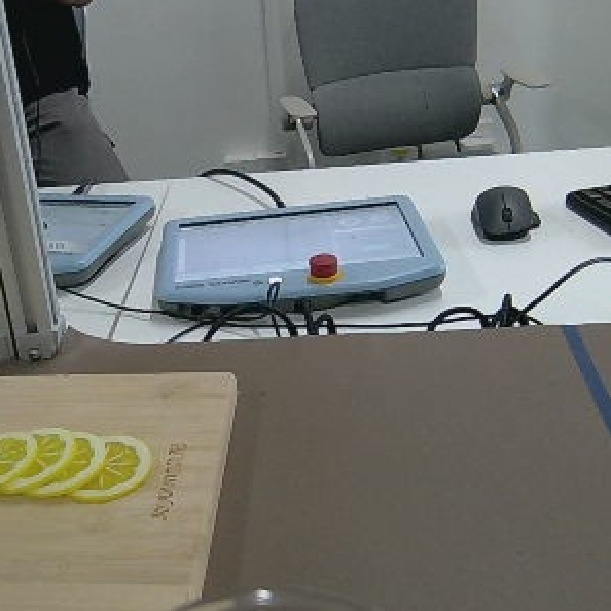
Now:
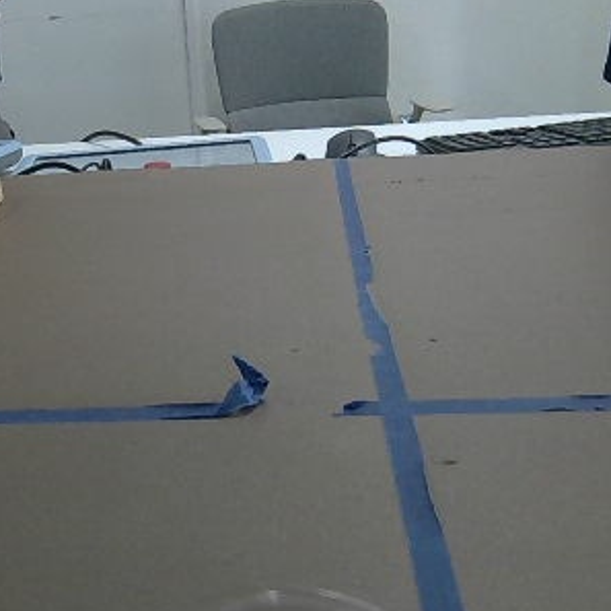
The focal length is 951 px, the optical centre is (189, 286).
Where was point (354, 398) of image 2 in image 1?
out of view
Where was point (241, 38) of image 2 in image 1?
[325, 9]
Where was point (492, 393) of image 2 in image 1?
out of view
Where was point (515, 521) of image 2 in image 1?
out of view
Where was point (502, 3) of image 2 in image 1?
out of view
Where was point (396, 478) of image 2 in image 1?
out of view
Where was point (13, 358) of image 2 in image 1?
out of view
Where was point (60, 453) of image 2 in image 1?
out of view
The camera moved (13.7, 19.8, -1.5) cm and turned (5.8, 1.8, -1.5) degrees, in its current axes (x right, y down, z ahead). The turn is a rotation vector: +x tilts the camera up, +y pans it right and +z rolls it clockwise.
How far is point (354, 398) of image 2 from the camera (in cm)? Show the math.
Same point in image 1: out of view, so can't triangulate
Depth ≈ 33.7 cm
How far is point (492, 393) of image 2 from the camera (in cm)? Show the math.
Same point in image 1: out of view, so can't triangulate
Depth ≈ 33.3 cm
